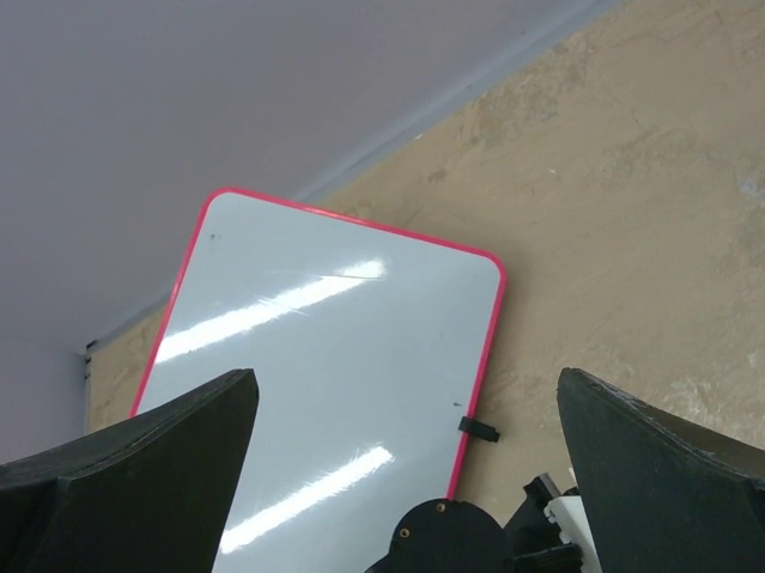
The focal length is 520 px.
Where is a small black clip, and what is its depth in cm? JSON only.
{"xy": [480, 430], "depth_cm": 45.2}
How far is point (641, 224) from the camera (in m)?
0.460
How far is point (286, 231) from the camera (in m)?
0.492
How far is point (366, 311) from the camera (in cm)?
47.9
